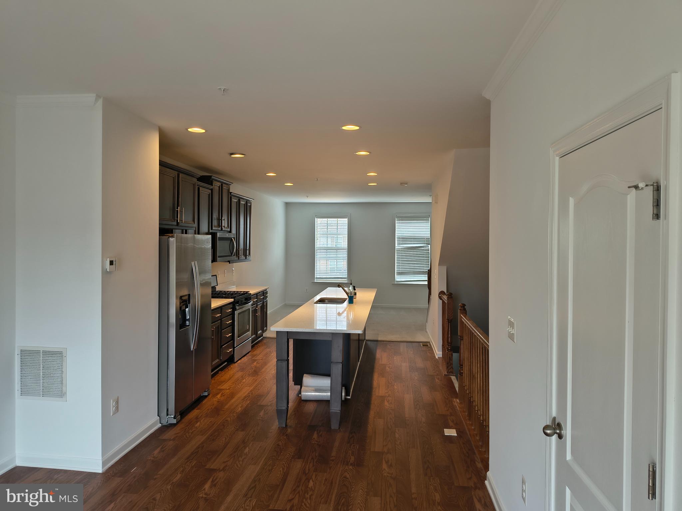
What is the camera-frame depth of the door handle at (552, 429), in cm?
198.4
